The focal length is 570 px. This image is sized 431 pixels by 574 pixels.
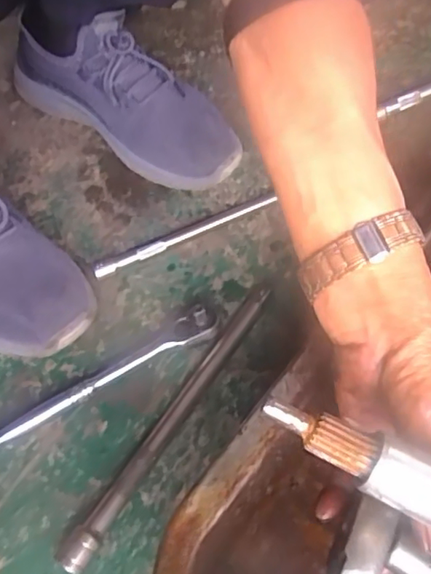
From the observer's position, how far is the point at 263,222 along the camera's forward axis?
0.513 metres

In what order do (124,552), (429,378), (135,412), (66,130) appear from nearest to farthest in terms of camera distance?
1. (429,378)
2. (124,552)
3. (135,412)
4. (66,130)

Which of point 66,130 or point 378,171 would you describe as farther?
point 66,130

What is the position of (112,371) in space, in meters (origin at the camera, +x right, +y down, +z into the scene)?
(-0.079, 0.064, 0.434)

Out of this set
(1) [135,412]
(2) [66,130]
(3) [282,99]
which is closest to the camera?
(3) [282,99]

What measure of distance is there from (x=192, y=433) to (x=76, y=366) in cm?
10.6

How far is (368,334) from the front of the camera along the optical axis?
289mm

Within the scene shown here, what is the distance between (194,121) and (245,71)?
228mm

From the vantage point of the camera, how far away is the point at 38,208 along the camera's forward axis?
532 mm

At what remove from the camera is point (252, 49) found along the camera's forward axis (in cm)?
30.2

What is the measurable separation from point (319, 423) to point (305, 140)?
14.2 cm

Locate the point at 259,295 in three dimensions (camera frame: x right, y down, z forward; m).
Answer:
(0.036, 0.007, 0.469)

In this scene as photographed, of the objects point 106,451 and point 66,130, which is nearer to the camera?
point 106,451

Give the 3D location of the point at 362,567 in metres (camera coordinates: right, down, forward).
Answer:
(0.067, 0.128, 0.262)

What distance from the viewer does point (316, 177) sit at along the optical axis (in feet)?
0.958

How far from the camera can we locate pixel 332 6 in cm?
28.5

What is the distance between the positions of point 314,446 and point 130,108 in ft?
1.211

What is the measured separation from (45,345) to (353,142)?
0.274 metres

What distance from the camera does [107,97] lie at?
1.658 ft

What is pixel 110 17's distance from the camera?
1.585ft

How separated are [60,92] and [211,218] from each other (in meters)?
0.197

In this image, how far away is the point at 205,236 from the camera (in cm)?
51.0

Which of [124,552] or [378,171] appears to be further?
[124,552]
